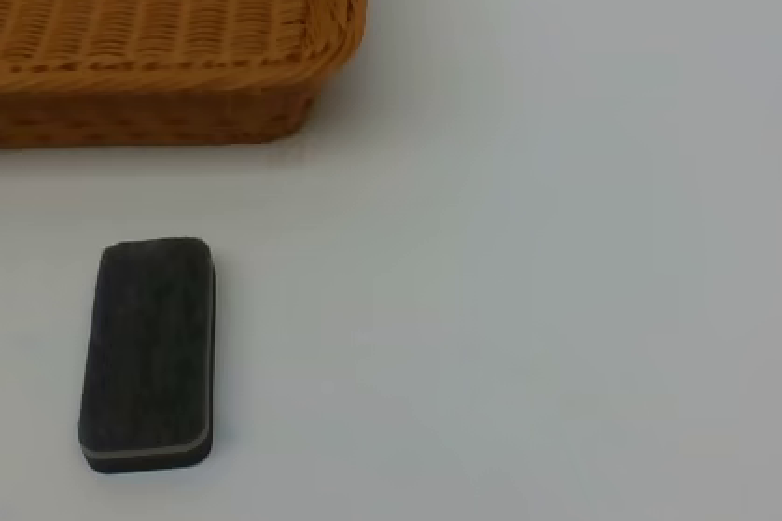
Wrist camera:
### Planning a pinch grasp on the eraser: how wide is it?
0.050 metres

### Along the viewing direction, how far away is the eraser?
0.450 metres

